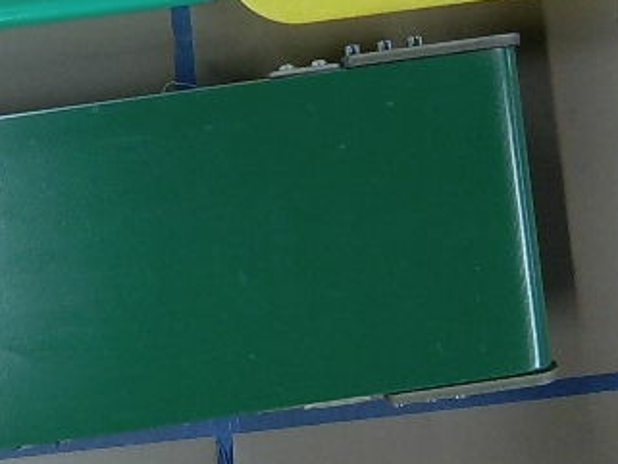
Operator: Which is farther away in this picture, the spot at column 543, row 74 or the spot at column 395, row 262?
Options: the spot at column 543, row 74 | the spot at column 395, row 262
Robot: the spot at column 543, row 74
